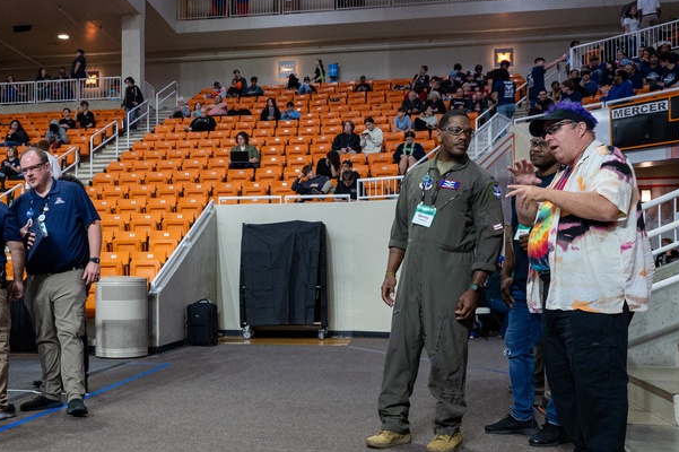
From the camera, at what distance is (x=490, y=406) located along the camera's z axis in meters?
4.83

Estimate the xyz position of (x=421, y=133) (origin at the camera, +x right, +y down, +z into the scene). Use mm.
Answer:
(1479, -1680, 13236)

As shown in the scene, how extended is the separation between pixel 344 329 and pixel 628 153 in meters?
4.94

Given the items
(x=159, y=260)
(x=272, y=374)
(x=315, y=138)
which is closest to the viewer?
(x=272, y=374)

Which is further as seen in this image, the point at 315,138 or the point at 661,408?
the point at 315,138

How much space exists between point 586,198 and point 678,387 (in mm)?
1706

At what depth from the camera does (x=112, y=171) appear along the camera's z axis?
13.0 m

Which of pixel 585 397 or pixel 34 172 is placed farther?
pixel 34 172

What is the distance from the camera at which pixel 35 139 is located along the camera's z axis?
15.7 meters

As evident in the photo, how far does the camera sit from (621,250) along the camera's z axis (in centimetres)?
295

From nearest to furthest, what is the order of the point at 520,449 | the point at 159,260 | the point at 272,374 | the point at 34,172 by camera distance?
the point at 520,449
the point at 34,172
the point at 272,374
the point at 159,260

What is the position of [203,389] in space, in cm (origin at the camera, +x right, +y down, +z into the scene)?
(-105, 126, 528)

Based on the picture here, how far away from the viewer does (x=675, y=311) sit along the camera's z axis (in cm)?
470

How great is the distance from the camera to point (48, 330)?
4525 mm

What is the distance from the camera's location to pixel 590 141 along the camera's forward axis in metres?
3.19

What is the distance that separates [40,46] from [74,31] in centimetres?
203

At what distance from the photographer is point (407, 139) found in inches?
463

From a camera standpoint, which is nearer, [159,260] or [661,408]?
[661,408]

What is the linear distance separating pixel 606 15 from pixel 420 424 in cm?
1873

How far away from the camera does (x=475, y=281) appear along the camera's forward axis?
11.6 feet

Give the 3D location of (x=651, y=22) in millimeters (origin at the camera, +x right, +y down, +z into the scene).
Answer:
(7381, -4851, 18001)

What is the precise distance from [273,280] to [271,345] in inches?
42.7

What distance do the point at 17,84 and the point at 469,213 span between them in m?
17.7
